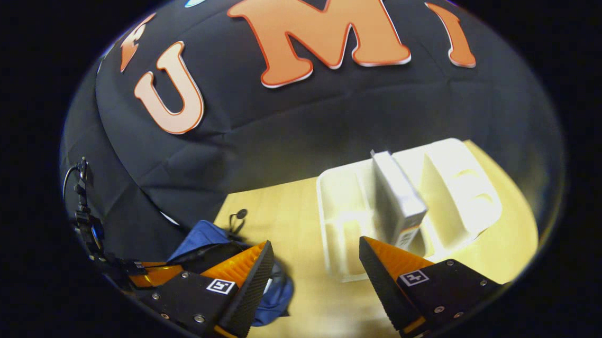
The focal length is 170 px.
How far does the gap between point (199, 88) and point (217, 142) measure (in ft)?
0.664

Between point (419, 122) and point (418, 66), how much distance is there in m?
0.188

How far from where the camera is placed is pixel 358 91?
1.089 feet

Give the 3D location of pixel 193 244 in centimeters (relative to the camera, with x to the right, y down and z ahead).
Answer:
(-32.9, 25.8, 38.7)

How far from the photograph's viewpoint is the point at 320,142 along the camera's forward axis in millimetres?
470

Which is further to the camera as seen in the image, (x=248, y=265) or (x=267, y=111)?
(x=267, y=111)

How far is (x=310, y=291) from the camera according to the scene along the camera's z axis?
28.6 centimetres

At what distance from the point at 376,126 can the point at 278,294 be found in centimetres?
53.4

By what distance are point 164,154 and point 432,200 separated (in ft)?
2.813

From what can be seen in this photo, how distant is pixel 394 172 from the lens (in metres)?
0.210

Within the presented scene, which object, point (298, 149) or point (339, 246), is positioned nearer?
point (339, 246)

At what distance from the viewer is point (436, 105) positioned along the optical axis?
1.044 ft

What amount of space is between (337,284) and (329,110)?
0.462 metres

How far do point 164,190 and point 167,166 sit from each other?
16.4 cm

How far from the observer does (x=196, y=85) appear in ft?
1.044

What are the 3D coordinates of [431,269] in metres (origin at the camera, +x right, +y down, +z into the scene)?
(0.077, 0.068, 0.059)

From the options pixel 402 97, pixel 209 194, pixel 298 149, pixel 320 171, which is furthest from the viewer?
pixel 209 194

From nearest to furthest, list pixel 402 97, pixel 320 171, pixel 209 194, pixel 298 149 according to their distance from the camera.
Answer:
pixel 402 97
pixel 298 149
pixel 320 171
pixel 209 194

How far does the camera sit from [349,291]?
0.255 m

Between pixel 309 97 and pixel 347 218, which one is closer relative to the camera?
pixel 309 97

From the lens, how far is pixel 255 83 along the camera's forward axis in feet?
1.082

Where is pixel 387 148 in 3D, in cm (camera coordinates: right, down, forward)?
(26.5, -7.1, 46.7)

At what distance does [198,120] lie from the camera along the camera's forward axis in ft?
1.320
